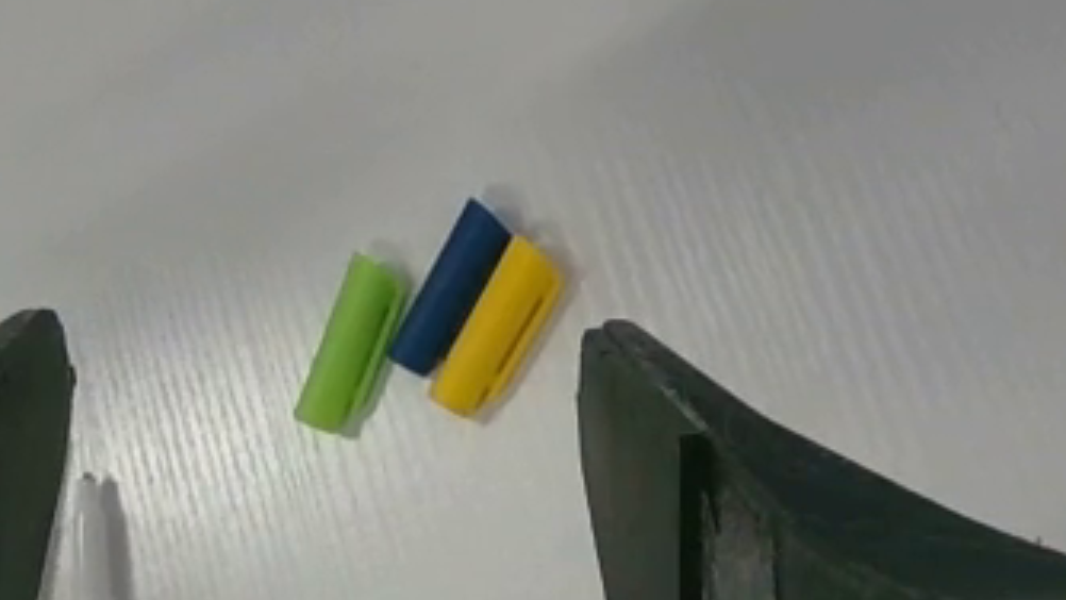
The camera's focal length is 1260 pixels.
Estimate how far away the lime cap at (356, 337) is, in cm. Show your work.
True size ≈ 4.1 cm
Edges: (322, 430), (384, 262)
Size in pixels = √((384 - 322)² + (430 - 262)²) = 179 px
Depth = focal length × true size / size in pixels = 1260 × 4.1 / 179 = 28.9 cm
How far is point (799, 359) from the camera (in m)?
0.260
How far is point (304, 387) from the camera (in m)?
0.295
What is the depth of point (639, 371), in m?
0.120
